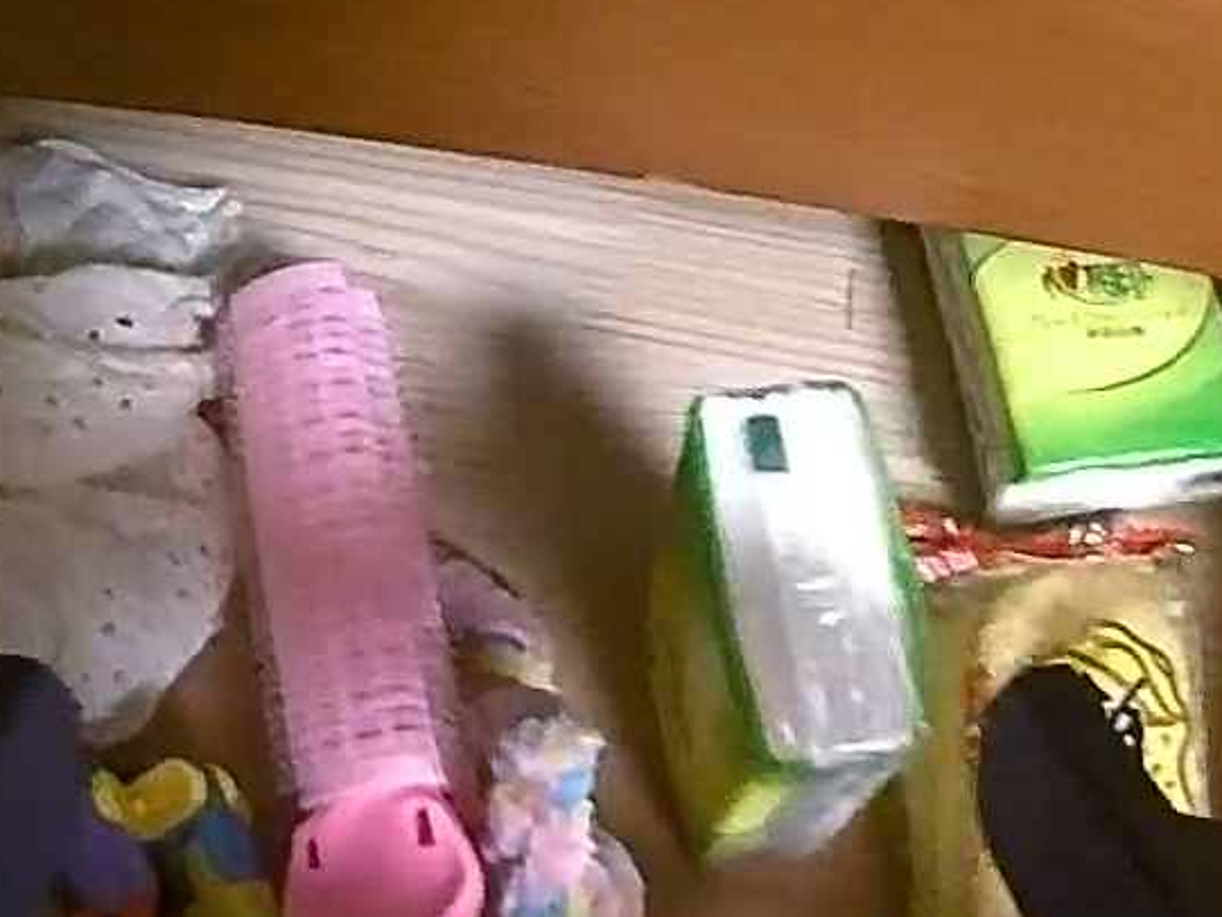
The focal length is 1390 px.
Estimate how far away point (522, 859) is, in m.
0.156
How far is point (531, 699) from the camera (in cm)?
19.4
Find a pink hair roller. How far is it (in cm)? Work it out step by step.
Position in the image: (344, 581)
Edges: (253, 630), (442, 608)
Apparent size = √((442 - 253)² + (630 - 608)²) = 190 px
Real size ≈ 2.6 cm
Distance = focal length × real size / apparent size = 1390 × 2.6 / 190 = 19.0 cm
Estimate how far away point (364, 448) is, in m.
0.195
